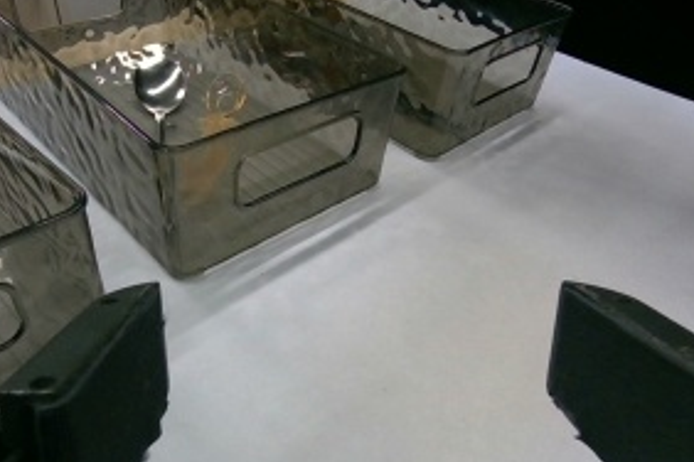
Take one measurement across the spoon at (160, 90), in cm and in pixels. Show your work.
Real size ≈ 3.5 cm
Edge pixels: (142, 100), (185, 77)
Apparent size = sqrt((185 - 142)^2 + (100 - 77)^2) = 49 px
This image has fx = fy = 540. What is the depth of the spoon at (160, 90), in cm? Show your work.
Distance from the camera = focal length * real size / apparent size = 540 * 3.5 / 49 = 38.6 cm
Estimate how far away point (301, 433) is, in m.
0.213
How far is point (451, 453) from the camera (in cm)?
21.2
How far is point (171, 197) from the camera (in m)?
0.230
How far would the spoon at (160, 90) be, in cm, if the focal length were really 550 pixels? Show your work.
Distance from the camera = focal length * real size / apparent size = 550 * 3.5 / 49 = 39.3 cm
